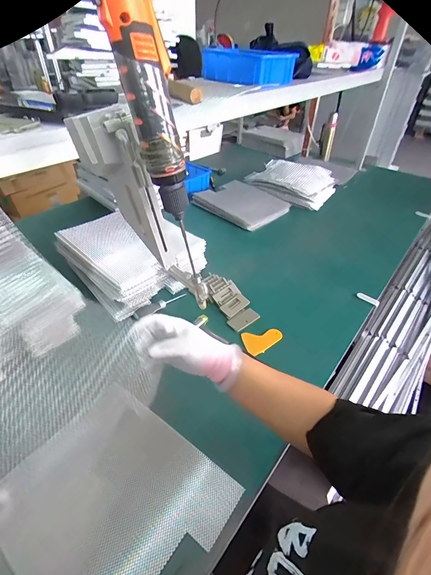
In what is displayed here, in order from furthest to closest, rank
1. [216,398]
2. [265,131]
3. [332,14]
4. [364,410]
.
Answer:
[265,131], [332,14], [216,398], [364,410]

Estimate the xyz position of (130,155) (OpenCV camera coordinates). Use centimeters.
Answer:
(-8.4, -13.1, 29.8)

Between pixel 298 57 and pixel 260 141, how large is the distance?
90.7 cm

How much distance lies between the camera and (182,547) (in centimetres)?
44.0

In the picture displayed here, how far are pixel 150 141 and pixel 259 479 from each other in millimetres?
508

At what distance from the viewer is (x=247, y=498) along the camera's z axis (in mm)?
480

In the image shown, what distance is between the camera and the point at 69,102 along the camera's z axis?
20.83 inches

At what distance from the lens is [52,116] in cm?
46.6

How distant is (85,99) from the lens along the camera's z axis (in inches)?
21.01

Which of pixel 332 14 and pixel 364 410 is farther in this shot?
pixel 332 14

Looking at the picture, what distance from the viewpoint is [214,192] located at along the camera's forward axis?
135.5 cm

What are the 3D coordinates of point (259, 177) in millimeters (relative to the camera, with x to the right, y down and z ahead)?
(199, -493, 1353)

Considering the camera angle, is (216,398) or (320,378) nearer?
(216,398)

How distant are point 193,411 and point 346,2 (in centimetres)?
189.5

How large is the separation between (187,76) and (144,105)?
166.8cm

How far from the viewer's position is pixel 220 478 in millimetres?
509

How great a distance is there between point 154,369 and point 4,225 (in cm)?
39.7

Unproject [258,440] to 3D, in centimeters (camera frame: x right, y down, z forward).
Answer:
(7.2, 25.3, 49.7)

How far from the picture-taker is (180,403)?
0.52m

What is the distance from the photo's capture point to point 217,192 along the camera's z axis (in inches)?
53.20

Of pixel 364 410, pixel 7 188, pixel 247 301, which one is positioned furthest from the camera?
pixel 7 188

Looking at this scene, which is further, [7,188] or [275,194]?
[7,188]

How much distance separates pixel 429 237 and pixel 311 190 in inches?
21.22
